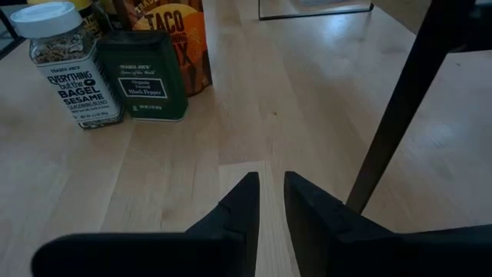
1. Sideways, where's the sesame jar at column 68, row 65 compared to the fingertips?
6.3 inches to the left.
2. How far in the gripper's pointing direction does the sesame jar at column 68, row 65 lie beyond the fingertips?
Approx. 4.7 inches.
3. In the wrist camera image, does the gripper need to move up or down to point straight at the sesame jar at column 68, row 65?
Up.
